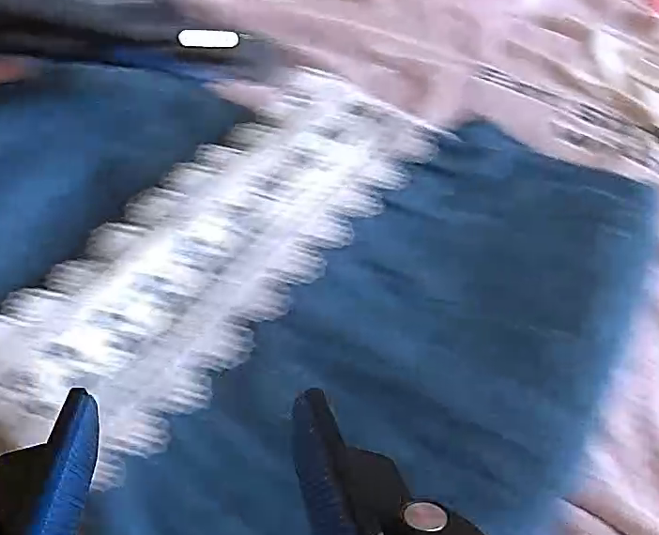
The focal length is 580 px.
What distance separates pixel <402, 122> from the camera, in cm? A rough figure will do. 24 cm
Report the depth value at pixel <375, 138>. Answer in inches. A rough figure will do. 9 in
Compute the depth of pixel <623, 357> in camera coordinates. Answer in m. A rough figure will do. 0.19 m
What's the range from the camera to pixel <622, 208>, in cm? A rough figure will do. 22 cm
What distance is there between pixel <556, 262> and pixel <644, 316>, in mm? 44 mm
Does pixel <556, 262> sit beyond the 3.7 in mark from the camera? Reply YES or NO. YES
